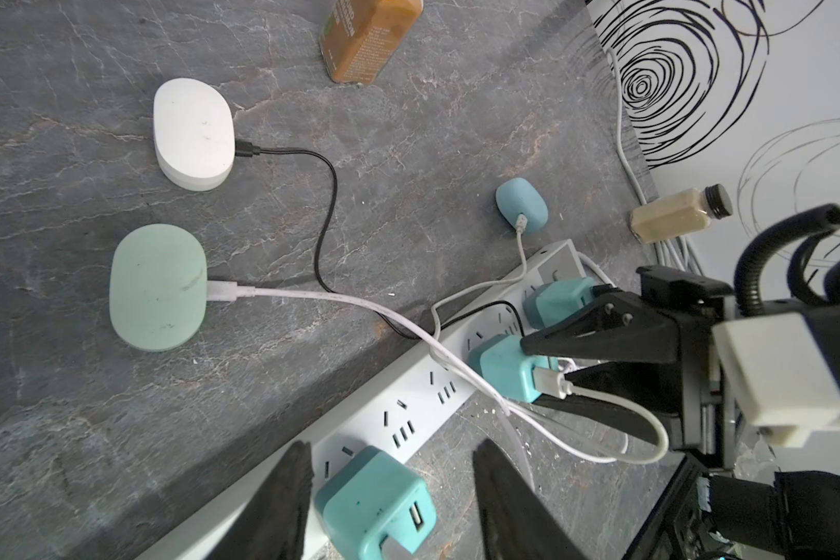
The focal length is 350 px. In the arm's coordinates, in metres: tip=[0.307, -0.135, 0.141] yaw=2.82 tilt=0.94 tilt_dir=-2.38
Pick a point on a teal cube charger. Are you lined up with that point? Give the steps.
Teal cube charger: at (501, 368)
Going straight down, the gripper lands at: (268, 413)
Gap right in the image ≈ 0.145 m
Gap up in the image ≈ 0.023 m
Image right, in the arm's axes = (cos(yaw), sin(yaw)) = (cos(2.82), sin(2.82)) = (-0.949, 0.316)
Image up, in the arm's axes = (-sin(yaw), cos(yaw)) = (-0.316, -0.949)
Move = gap right × image right + gap up × image up = 0.145 × (-0.949, 0.316) + 0.023 × (-0.316, -0.949) = (-0.145, 0.024) m
New position = tip + move = (0.307, -0.135) + (-0.145, 0.024) = (0.162, -0.111) m
Length of the move = √((-0.145)² + 0.024²) = 0.147 m
Lined up (within 0.02 m)? 0.147 ≥ 0.02, so no
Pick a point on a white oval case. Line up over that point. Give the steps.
White oval case: at (193, 134)
Going straight down, the gripper lands at: (268, 413)
Gap right in the image ≈ -0.062 m
Gap up in the image ≈ 0.139 m
Image right, in the arm's axes = (cos(yaw), sin(yaw)) = (cos(2.82), sin(2.82)) = (-0.949, 0.316)
Image up, in the arm's axes = (-sin(yaw), cos(yaw)) = (-0.316, -0.949)
Move = gap right × image right + gap up × image up = -0.062 × (-0.949, 0.316) + 0.139 × (-0.316, -0.949) = (0.015, -0.152) m
New position = tip + move = (0.307, -0.135) + (0.015, -0.152) = (0.322, -0.287) m
Length of the move = √(0.015² + (-0.152)²) = 0.153 m
Lined up before moving (within 0.02 m)? 0.153 ≥ 0.02, so no
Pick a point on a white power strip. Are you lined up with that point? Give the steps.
White power strip: at (384, 426)
Going straight down, the gripper lands at: (268, 413)
Gap right in the image ≈ 0.063 m
Gap up in the image ≈ -0.009 m
Image right, in the arm's axes = (cos(yaw), sin(yaw)) = (cos(2.82), sin(2.82)) = (-0.949, 0.316)
Image up, in the arm's axes = (-sin(yaw), cos(yaw)) = (-0.316, -0.949)
Move = gap right × image right + gap up × image up = 0.063 × (-0.949, 0.316) + (-0.009) × (-0.316, -0.949) = (-0.057, 0.028) m
New position = tip + move = (0.307, -0.135) + (-0.057, 0.028) = (0.250, -0.107) m
Length of the move = √((-0.057)² + 0.028²) = 0.064 m
Lined up (within 0.02 m)? 0.064 ≥ 0.02, so no
